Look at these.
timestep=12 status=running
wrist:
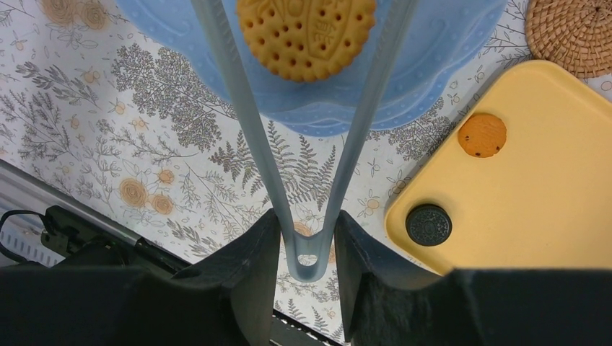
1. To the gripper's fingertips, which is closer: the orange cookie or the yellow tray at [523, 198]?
orange cookie
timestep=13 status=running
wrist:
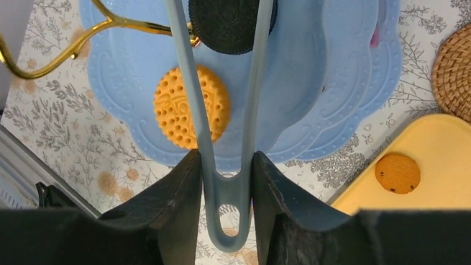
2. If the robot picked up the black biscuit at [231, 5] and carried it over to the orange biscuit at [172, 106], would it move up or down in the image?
down
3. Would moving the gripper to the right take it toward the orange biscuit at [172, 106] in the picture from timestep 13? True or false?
false
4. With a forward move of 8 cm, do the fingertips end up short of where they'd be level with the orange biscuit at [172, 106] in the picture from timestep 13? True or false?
false
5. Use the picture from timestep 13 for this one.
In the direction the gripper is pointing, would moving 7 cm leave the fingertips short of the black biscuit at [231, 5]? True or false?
false
